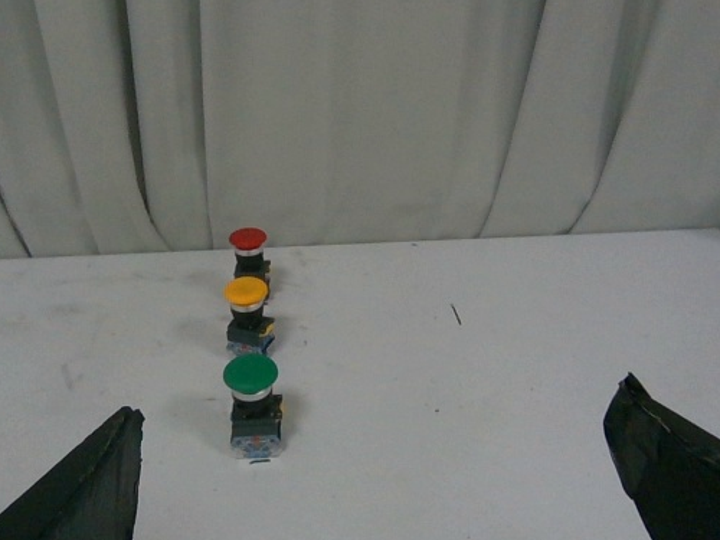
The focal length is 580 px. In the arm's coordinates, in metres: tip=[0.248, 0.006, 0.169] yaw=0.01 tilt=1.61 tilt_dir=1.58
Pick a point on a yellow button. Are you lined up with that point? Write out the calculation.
Yellow button: pixel (245, 291)
Spot straight below the gripper: below the image
Gap right in the image ≈ -0.066 m
Gap up in the image ≈ 0.352 m
Image right, in the arm's axes = (cos(yaw), sin(yaw)) = (cos(0.01), sin(0.01)) = (1.000, 0.010)
Image up, in the arm's axes = (-sin(yaw), cos(yaw)) = (-0.010, 1.000)
Move = gap right · image right + gap up · image up = -0.066 · (1.000, 0.010) + 0.352 · (-0.010, 1.000) = (-0.070, 0.351) m
Goal = tip + move = (0.248, 0.006) + (-0.070, 0.351) = (0.178, 0.357) m
Length of the move = √((-0.070)² + 0.351²) = 0.358 m
Lined up (within 0.02 m)? 0.358 ≥ 0.02, so no
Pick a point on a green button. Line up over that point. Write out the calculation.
Green button: pixel (252, 373)
Spot straight below the gripper: below the image
Gap right in the image ≈ -0.052 m
Gap up in the image ≈ 0.248 m
Image right, in the arm's axes = (cos(yaw), sin(yaw)) = (cos(0.01), sin(0.01)) = (1.000, 0.010)
Image up, in the arm's axes = (-sin(yaw), cos(yaw)) = (-0.010, 1.000)
Move = gap right · image right + gap up · image up = -0.052 · (1.000, 0.010) + 0.248 · (-0.010, 1.000) = (-0.054, 0.247) m
Goal = tip + move = (0.248, 0.006) + (-0.054, 0.247) = (0.194, 0.253) m
Length of the move = √((-0.054)² + 0.247²) = 0.253 m
Already lined up (within 0.02 m)? 0.253 ≥ 0.02, so no
